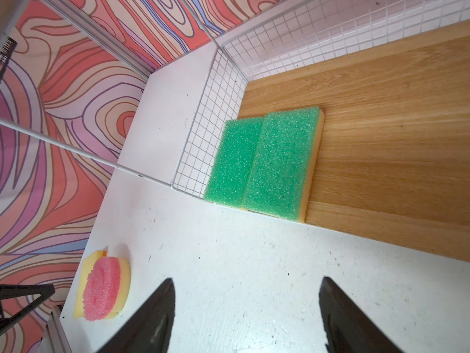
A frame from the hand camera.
gripper lateral delta to the pink sponge: left by 265 mm
fingertips to the pink sponge along approach axis: 180 mm
